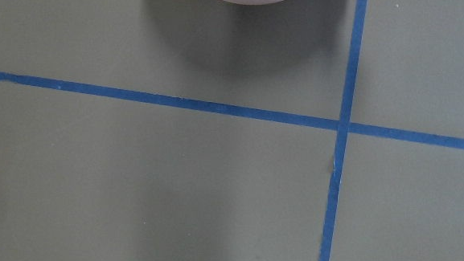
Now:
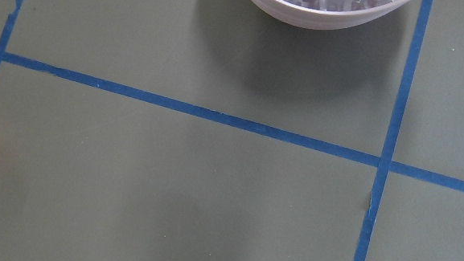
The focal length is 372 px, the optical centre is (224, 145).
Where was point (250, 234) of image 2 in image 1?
[224, 210]
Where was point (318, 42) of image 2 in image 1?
[266, 16]
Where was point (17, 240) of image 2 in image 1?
[5, 246]
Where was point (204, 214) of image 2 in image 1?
[179, 197]
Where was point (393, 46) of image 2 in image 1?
[340, 11]
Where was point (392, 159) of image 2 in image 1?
[350, 120]
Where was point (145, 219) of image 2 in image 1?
[124, 210]
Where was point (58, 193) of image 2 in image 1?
[37, 197]
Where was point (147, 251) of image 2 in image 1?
[130, 239]
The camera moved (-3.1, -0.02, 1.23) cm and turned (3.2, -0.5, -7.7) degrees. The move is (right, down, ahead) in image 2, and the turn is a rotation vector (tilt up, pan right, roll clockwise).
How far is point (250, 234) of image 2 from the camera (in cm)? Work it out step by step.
Match in image 1: (224, 210)
Lens distortion: small
With the camera's turn undone = (224, 210) rotated by (-3.2, 0.5, 7.7) degrees = (217, 231)
Shift in x = 217 - 250 = -33 px
Pixels from centre = 217 - 224 = -7 px
Depth = (focal length × move right - pixels from centre × move ahead) / shift = (372 × (-3.1) - (-7) × 1.23) / (-33) = (-1153.2 - (-8.61)) / (-33) = -1144.59 / (-33) = 34.7 cm
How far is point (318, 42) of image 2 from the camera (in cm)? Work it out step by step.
Match in image 1: (266, 16)
Lens distortion: small
With the camera's turn undone = (266, 16) rotated by (-3.2, 0.5, 7.7) degrees = (284, 46)
Shift in x = 284 - 318 = -34 px
Pixels from centre = 284 - 224 = 60 px
Depth = (focal length × move right - pixels from centre × move ahead) / shift = (372 × (-3.1) - 60 × 1.23) / (-34) = (-1153.2 - 73.8) / (-34) = -1227 / (-34) = 36.1 cm
